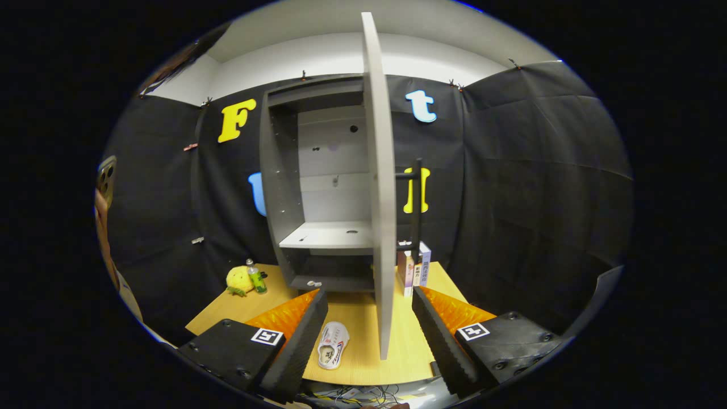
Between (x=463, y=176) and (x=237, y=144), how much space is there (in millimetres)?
1356

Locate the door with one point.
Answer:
(379, 187)

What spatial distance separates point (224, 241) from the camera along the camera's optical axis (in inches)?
33.70

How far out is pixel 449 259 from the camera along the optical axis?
1188 millimetres

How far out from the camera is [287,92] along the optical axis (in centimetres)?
45.0

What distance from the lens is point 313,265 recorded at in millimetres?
791

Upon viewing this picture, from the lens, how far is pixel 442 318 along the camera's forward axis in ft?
0.28

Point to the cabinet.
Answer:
(284, 187)

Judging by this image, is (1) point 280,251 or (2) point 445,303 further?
(1) point 280,251

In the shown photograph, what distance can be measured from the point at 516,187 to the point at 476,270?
639mm

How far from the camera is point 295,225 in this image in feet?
2.45

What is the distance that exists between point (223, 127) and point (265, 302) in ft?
3.62

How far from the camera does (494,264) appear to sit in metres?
0.84

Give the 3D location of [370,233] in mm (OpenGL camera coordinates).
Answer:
(9, -91, -672)

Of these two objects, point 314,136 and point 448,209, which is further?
point 448,209

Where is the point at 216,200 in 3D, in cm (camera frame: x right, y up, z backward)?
(-86.3, 7.6, -79.7)

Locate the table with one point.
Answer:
(363,363)

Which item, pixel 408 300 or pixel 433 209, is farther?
pixel 433 209

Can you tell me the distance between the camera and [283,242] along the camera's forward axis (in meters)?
0.61

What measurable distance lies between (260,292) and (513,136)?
1485mm
